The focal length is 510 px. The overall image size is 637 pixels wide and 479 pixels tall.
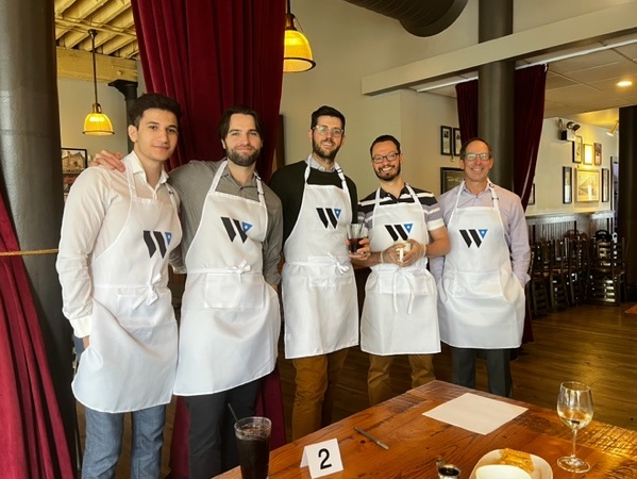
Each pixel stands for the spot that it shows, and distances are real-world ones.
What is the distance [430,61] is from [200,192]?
3607 mm

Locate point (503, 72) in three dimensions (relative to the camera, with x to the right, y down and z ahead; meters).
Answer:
(1.68, -1.51, 4.62)

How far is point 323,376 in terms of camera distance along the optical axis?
259 cm

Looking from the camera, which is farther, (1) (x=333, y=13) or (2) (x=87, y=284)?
(1) (x=333, y=13)

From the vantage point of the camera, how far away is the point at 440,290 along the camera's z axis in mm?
3115

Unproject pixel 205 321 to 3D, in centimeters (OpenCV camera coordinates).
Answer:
(-46, 33, 207)

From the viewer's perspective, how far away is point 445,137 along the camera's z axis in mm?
5859

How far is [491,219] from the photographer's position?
299cm

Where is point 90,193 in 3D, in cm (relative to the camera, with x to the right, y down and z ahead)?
(-79, -16, 178)

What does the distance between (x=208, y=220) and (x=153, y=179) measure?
27cm

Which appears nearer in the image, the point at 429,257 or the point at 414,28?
the point at 429,257

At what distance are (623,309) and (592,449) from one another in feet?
21.6

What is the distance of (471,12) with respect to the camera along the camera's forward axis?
16.0 feet

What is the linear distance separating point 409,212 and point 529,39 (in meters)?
2.50

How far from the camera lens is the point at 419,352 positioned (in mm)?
2894

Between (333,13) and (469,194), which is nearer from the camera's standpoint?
(469,194)

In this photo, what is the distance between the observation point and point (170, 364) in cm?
201

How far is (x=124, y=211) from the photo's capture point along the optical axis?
184 centimetres

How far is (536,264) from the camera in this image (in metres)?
7.05

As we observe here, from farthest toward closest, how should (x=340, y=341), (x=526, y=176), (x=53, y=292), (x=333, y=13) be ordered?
(x=333, y=13), (x=526, y=176), (x=340, y=341), (x=53, y=292)

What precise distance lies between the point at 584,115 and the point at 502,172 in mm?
5374

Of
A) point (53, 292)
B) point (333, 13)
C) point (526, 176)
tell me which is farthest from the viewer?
point (333, 13)

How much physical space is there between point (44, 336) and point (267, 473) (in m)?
1.24
